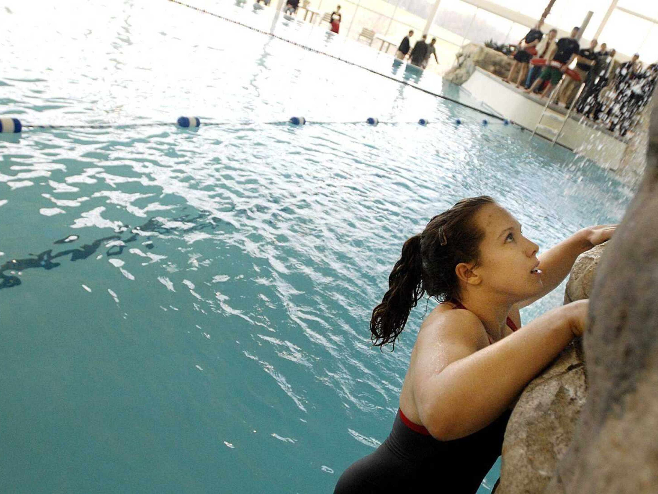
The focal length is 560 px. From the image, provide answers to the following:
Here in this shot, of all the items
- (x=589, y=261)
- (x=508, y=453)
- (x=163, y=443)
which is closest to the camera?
(x=508, y=453)

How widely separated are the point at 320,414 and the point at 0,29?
7.66m

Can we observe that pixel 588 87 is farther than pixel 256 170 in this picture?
Yes

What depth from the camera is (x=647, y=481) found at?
20.4 inches

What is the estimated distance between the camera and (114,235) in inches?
140

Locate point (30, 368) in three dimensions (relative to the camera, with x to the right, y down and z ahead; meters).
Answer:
(-1.25, 0.51, 2.35)

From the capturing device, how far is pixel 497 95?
18.5 m

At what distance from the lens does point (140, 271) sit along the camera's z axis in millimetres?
3283

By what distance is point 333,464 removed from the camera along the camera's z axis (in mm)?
2496

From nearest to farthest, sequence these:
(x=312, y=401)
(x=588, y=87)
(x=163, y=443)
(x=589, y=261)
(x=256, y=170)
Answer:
(x=589, y=261) → (x=163, y=443) → (x=312, y=401) → (x=256, y=170) → (x=588, y=87)

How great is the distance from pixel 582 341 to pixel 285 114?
748 cm

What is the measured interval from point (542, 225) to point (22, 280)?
19.9 ft

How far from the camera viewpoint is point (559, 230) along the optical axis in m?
7.13

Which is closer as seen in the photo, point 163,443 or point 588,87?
point 163,443

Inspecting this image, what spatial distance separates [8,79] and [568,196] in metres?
8.21

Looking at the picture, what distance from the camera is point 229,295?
335cm

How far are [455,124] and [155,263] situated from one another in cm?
1051

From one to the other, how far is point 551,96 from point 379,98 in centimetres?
554

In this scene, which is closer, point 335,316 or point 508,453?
point 508,453

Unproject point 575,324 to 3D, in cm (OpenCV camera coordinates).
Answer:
(49, 15, 110)

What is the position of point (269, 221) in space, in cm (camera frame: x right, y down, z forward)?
(-48, -20, 450)

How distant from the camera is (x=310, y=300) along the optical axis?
3601 mm

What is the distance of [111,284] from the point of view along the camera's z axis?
10.1ft
